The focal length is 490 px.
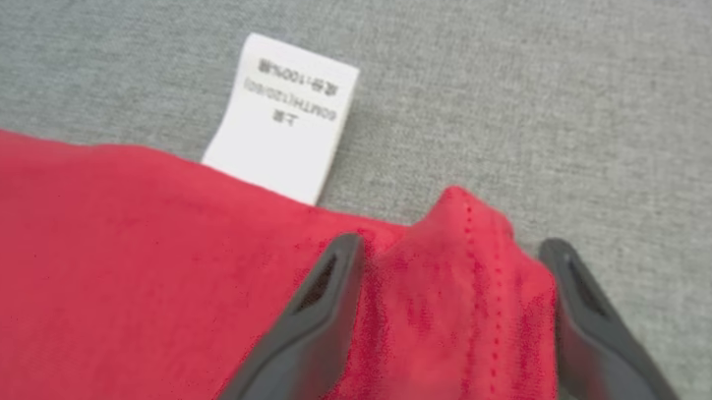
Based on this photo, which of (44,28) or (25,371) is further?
(44,28)

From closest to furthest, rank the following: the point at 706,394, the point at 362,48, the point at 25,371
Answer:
the point at 706,394 → the point at 25,371 → the point at 362,48

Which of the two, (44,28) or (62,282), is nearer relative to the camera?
(62,282)

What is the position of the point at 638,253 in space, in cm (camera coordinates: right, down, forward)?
(6.0, 1.1, 9.4)

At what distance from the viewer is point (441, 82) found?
0.417ft

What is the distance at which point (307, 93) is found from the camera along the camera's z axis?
108 millimetres

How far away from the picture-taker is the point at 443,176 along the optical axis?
11.0 centimetres

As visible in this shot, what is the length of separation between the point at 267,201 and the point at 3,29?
0.108 m

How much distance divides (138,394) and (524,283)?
0.240 feet

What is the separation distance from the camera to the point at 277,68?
109 mm

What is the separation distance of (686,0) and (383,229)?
0.409 ft

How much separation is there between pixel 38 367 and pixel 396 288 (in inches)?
2.64

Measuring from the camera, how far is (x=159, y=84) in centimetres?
13.8

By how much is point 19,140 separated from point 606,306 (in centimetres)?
13.3

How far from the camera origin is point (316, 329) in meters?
0.083

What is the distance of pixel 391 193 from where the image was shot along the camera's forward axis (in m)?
0.110

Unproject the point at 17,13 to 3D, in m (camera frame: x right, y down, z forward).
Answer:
(-0.098, -0.055, 0.163)

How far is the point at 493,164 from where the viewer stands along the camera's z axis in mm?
111

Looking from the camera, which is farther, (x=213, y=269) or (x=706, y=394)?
(x=213, y=269)

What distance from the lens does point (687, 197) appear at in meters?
0.099

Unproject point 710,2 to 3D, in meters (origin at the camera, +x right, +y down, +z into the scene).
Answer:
(0.111, -0.064, 0.135)

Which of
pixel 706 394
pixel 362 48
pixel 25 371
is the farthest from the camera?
pixel 362 48

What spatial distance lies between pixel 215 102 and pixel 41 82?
0.048 m
